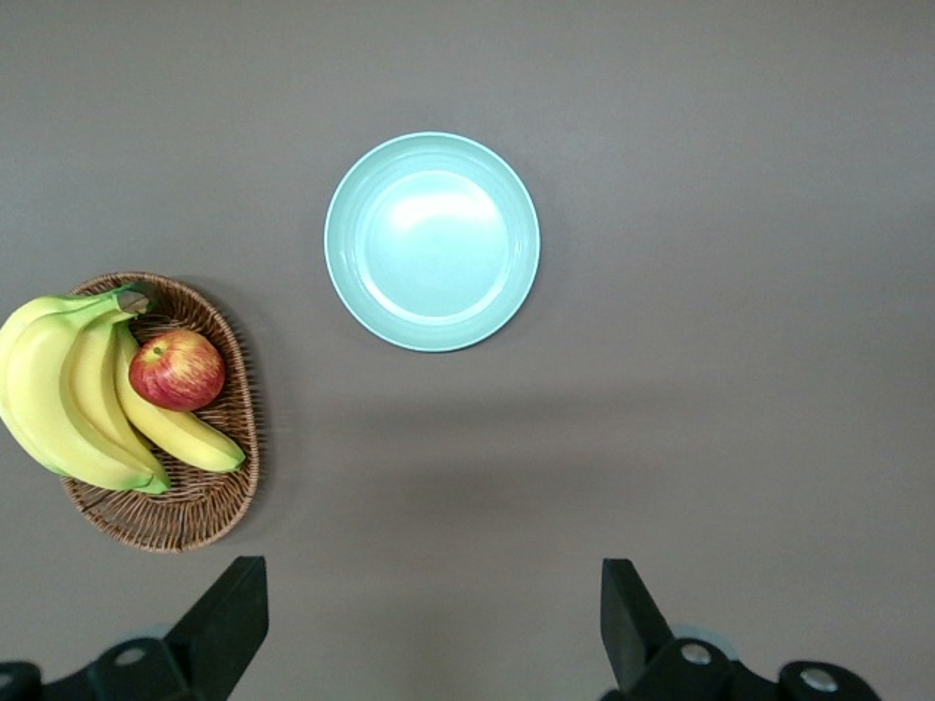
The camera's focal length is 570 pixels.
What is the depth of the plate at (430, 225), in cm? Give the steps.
Real span ≈ 19.8 cm
Edges: (355, 164), (509, 318)
Span in the image = √((509 − 355)² + (318 − 164)²) = 218 px
Distance = focal length × real span ÷ span in the image = 570 × 19.8 ÷ 218 = 51.8 cm
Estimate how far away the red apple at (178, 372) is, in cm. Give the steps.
Real span ≈ 7.4 cm
Edges: (148, 342), (208, 402)
Span in the image = √((208 − 148)² + (402 − 342)²) = 85 px
Distance = focal length × real span ÷ span in the image = 570 × 7.4 ÷ 85 = 49.6 cm
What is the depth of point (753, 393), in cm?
55.1
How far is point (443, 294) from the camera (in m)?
0.541
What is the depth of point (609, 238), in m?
0.535
